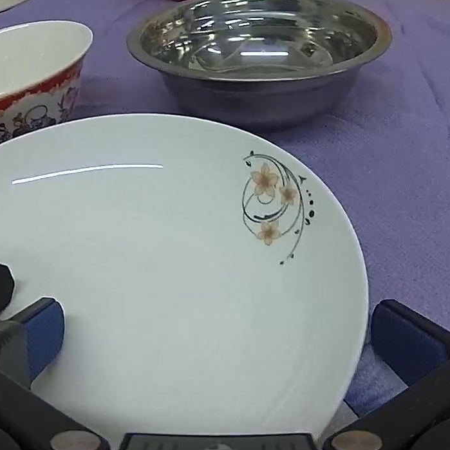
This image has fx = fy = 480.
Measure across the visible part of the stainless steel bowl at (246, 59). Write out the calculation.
Actual size ≈ 11.1 cm
Edges: (138, 60), (373, 60)
Size in the image = 373 − 138 = 235 px
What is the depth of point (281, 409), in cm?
11.3
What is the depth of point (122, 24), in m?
0.413
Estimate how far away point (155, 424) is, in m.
0.116
